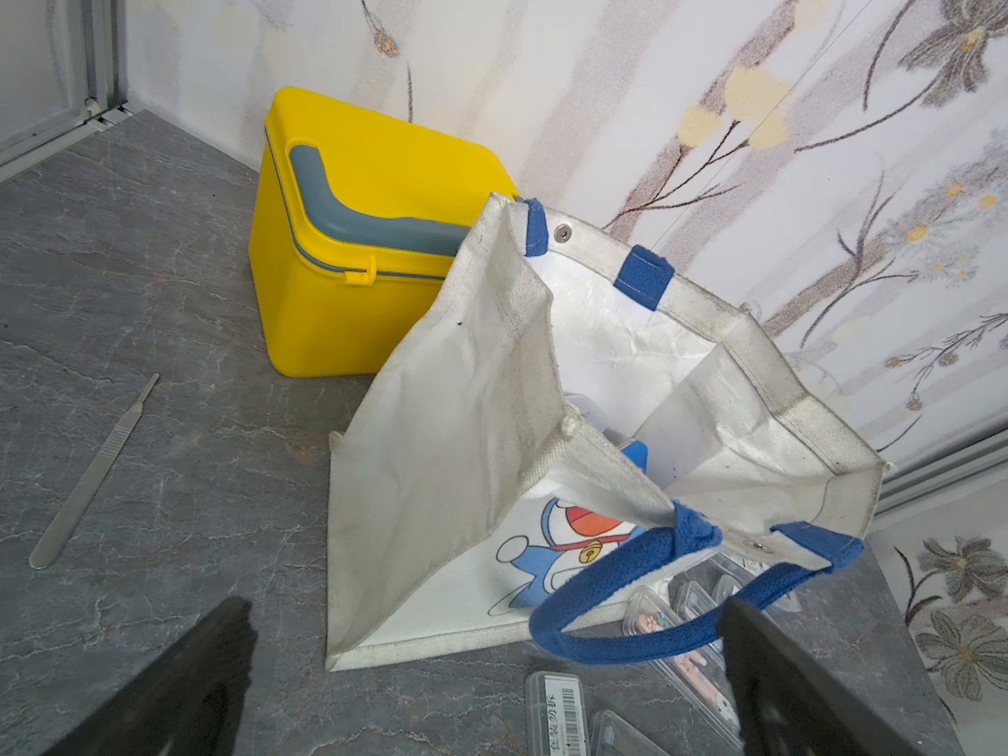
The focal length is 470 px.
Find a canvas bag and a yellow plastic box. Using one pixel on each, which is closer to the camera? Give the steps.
Canvas bag: pixel (456, 415), depth: about 25.0 cm
Yellow plastic box: pixel (363, 200), depth: about 29.9 cm
Compare the depths: 25.0 < 29.9
Closer: canvas bag
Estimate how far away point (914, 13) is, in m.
0.39
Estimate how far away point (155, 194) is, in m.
0.41
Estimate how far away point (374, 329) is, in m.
0.35
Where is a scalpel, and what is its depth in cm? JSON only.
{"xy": [93, 473], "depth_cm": 27.0}
